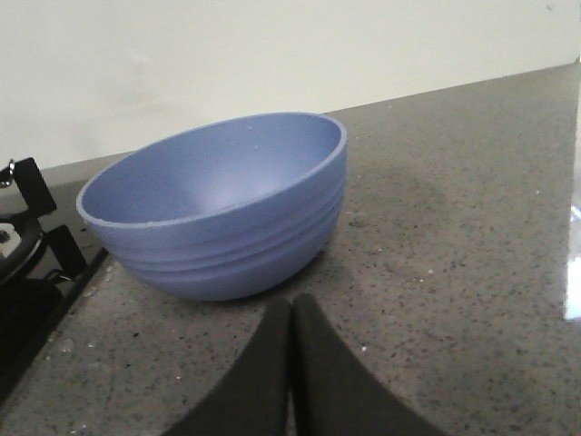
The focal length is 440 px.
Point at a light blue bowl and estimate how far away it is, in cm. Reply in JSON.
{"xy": [229, 173], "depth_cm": 32.2}
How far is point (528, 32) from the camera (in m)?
0.500
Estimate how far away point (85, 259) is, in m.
0.325
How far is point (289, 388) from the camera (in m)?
0.088
